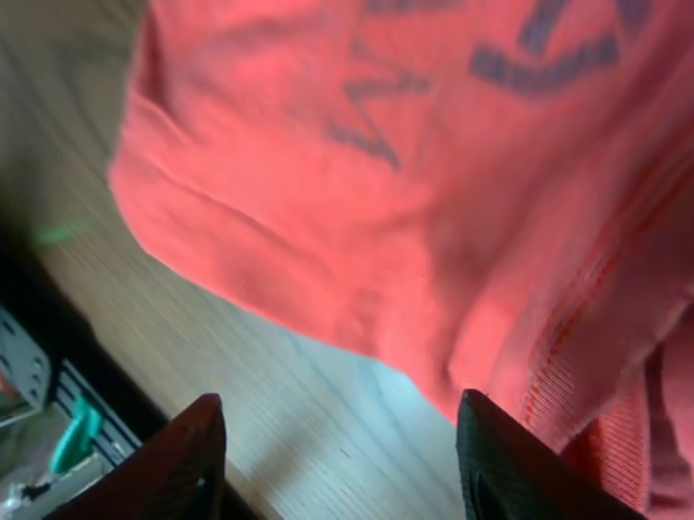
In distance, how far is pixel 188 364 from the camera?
0.267 meters

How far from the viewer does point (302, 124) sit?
17.7 cm

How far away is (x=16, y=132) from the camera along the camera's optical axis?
11.03 inches

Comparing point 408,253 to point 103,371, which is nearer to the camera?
point 408,253

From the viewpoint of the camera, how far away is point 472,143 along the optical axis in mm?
150

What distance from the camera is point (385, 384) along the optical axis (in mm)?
201

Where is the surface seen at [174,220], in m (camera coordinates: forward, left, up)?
(0.230, 0.086, 0.020)

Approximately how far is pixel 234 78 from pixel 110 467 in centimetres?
29.0

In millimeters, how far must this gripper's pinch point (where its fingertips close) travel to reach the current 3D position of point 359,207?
99

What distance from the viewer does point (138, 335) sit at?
284 millimetres

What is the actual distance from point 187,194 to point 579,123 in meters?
0.167

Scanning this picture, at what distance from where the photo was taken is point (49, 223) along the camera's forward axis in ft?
0.967

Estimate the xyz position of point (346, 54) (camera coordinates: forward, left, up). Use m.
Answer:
(0.161, 0.000, 0.071)

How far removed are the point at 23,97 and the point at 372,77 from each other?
0.225 m

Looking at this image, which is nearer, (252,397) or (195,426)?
(195,426)

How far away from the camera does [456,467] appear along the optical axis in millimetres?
196

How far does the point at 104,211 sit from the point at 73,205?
31 millimetres

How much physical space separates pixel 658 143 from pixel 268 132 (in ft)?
0.429

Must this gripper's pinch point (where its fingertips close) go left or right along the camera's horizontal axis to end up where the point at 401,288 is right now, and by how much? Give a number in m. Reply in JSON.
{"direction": "right", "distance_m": 0.022}

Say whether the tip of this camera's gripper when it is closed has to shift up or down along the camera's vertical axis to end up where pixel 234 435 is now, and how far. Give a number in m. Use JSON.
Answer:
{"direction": "down", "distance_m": 0.066}

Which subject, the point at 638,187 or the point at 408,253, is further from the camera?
the point at 408,253

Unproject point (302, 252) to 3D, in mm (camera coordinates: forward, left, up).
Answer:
(199, 19, 3)

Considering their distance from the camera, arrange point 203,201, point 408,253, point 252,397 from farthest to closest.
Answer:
point 252,397, point 203,201, point 408,253

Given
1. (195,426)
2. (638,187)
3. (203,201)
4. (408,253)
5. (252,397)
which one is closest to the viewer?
(195,426)

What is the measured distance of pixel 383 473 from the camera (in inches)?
8.56

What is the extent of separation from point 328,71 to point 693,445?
164 millimetres

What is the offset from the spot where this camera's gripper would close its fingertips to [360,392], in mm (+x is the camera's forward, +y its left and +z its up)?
(114, -8, -24)
